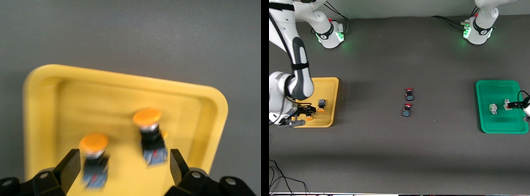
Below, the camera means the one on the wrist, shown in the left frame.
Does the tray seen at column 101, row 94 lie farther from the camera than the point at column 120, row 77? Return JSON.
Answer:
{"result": true}
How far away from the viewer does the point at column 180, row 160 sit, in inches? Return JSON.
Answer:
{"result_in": 4.9}
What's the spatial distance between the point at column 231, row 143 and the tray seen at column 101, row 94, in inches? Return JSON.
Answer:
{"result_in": 8.9}
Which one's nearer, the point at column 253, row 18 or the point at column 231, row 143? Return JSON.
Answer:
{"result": "point at column 253, row 18"}
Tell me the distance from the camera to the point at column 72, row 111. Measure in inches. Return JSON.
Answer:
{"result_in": 9.4}
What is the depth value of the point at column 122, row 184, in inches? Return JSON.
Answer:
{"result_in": 10.9}
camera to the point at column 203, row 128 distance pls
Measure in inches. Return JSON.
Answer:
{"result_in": 9.5}
